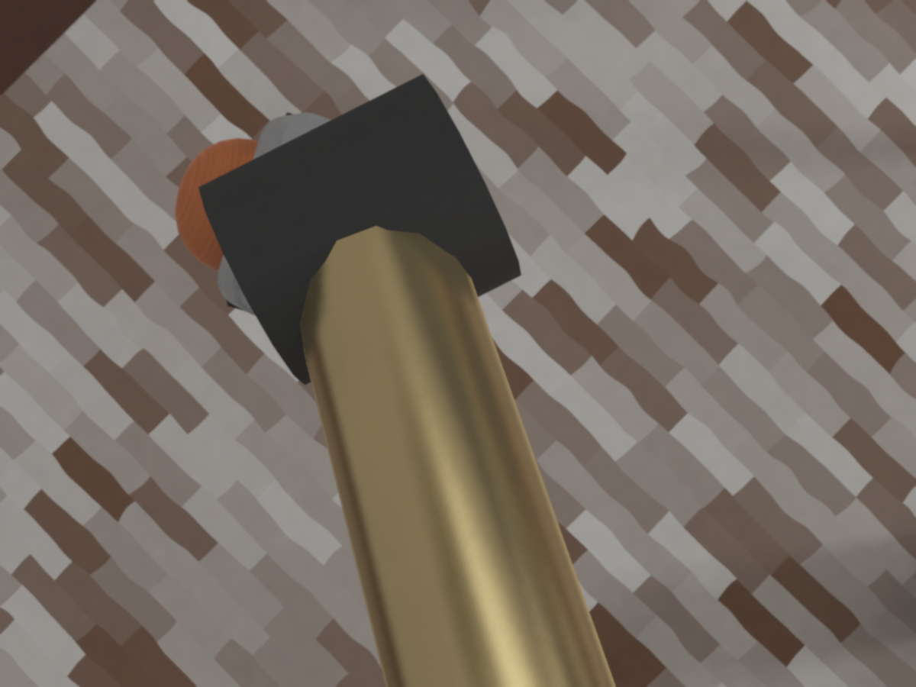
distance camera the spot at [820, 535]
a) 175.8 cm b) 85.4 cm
b
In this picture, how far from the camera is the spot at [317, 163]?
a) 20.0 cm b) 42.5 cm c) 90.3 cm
b
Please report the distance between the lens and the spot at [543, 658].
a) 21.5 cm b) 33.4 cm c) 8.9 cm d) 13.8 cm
b
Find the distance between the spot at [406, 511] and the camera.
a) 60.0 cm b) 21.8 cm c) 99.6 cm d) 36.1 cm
d
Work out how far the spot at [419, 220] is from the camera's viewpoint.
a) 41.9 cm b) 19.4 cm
a
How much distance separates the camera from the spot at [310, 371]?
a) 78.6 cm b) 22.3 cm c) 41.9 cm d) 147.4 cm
c
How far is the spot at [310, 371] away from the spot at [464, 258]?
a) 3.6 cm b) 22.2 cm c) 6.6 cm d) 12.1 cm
c
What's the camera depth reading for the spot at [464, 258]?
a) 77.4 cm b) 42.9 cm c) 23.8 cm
b
